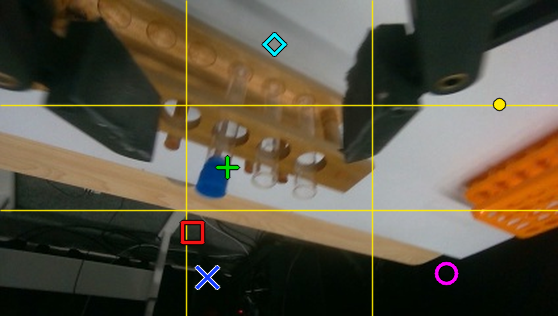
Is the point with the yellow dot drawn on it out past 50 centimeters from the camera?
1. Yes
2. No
2
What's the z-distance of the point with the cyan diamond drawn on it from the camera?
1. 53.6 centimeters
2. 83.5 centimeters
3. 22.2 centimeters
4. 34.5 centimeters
3
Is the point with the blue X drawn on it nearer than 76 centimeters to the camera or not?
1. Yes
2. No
2
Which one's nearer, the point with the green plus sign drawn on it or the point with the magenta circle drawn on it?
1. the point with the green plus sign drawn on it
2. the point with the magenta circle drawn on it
1
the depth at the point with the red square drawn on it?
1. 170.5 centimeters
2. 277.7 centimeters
1
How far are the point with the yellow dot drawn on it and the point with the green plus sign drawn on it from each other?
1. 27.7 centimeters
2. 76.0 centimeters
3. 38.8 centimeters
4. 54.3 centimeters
1
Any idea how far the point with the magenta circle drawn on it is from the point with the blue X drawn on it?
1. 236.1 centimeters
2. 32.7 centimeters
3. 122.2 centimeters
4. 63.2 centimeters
3
